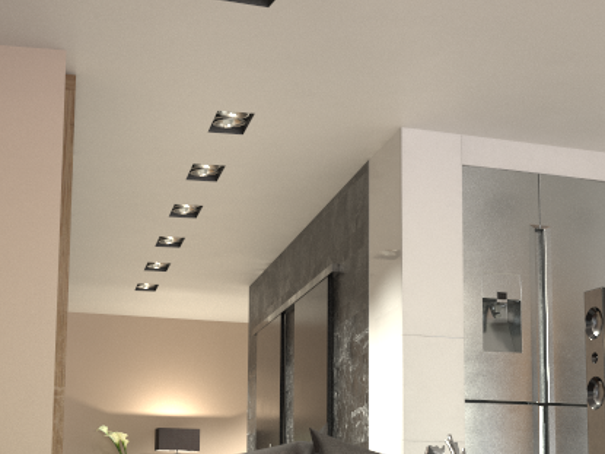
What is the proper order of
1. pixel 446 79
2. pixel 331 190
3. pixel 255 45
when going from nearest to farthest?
pixel 255 45
pixel 446 79
pixel 331 190

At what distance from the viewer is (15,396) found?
5.05m

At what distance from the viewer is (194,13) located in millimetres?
4980

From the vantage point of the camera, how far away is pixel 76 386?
40.1 feet

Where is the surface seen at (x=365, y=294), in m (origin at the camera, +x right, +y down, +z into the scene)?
(0.34, 0.36, 6.87)

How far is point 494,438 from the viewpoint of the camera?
245 inches

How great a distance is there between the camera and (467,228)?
21.0ft

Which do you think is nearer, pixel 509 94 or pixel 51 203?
pixel 51 203

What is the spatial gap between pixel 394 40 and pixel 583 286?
6.62 feet

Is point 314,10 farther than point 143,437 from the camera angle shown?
No

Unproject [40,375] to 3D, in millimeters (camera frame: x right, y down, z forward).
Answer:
(-1040, 591, 5080)

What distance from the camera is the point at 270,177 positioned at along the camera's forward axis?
24.1ft

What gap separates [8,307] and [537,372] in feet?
8.82

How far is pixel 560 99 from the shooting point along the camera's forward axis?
5.93m

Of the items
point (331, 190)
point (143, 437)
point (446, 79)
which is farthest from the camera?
point (143, 437)

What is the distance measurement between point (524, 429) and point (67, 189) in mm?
2506

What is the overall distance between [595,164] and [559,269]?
0.63 metres

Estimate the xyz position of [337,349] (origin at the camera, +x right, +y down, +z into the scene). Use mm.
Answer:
(205, 717, 7463)

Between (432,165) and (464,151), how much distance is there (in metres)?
0.20

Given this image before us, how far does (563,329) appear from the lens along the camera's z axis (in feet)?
21.2

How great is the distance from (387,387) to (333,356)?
4.05ft

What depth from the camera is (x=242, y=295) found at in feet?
37.2
